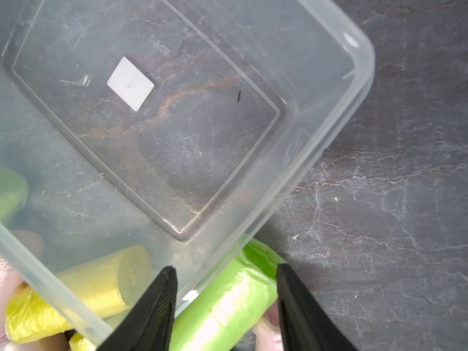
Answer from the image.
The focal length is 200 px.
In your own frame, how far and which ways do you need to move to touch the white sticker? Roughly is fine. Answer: 4 inches to the left, 3 inches up, 6 inches forward
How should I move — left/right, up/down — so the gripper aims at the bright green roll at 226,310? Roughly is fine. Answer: 0 inches to the right, 3 inches down
